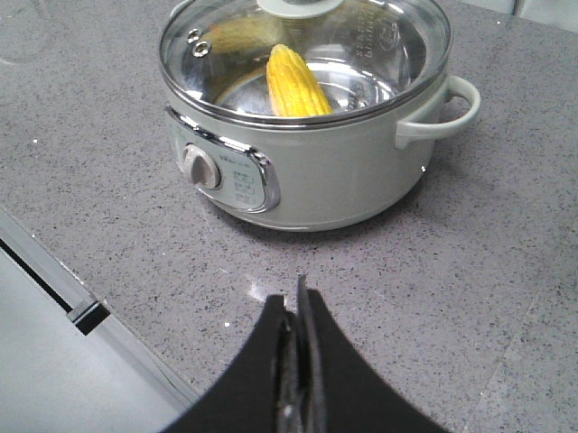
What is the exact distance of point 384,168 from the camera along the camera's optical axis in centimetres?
34.4

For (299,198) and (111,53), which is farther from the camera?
(111,53)

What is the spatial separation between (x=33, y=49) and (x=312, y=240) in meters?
0.544

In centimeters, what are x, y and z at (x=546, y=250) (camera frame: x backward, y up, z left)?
(-38.2, -3.8, -22.2)

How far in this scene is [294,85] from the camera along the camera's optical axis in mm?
407

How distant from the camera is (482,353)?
12.92 inches

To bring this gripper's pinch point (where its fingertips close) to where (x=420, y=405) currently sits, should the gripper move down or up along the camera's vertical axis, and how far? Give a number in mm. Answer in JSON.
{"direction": "down", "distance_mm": 105}

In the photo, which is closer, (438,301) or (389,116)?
(389,116)

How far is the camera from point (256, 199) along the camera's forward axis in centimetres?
34.7

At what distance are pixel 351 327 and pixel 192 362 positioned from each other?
0.125m

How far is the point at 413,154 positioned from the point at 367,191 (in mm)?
47

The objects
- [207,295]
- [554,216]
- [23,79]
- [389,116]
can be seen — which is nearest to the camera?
[389,116]

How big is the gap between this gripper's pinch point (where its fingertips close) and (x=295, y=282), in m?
0.263

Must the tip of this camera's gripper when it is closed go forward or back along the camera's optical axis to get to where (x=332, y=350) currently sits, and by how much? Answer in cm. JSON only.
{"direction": "back", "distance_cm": 3.2}

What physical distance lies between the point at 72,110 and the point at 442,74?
1.457ft

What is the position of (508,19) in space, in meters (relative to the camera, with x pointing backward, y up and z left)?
(-0.630, 0.262, -0.313)

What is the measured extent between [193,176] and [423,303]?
0.212m

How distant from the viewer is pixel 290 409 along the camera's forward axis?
92 millimetres

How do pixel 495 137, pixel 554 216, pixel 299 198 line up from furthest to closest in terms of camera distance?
pixel 495 137 > pixel 554 216 > pixel 299 198

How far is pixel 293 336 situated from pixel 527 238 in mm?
362

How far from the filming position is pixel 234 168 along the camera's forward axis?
0.334 meters

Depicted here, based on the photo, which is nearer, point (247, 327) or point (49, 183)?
point (247, 327)

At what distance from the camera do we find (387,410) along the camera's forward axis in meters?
0.065

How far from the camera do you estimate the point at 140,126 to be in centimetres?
52.9

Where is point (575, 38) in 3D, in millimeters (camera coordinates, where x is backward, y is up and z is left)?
(-589, 221, -381)

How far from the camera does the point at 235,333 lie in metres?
0.351

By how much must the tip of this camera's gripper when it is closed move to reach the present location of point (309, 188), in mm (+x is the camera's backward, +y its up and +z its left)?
(-222, 45, -15)
